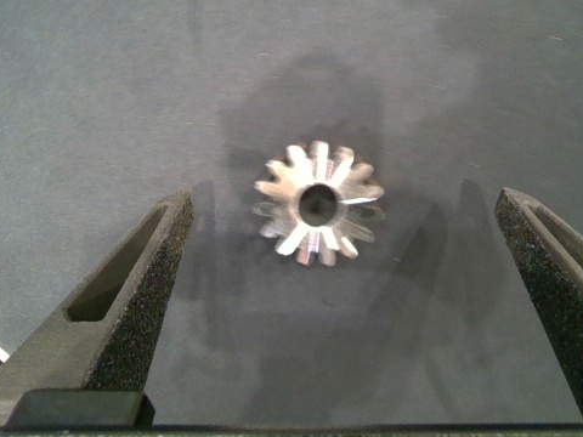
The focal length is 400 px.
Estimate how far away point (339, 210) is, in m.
0.130
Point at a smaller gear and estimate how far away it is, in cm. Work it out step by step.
Pixel: (315, 220)
Endpoints: (264, 200), (377, 205)
Span in pixels = sqrt((377 - 264)^2 + (205 - 200)^2) = 113 px
Actual span ≈ 3.9 cm
Depth = focal length * actual span / span in pixels = 400 * 3.9 / 113 = 13.8 cm
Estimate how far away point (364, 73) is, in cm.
14.2
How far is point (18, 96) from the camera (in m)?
0.148
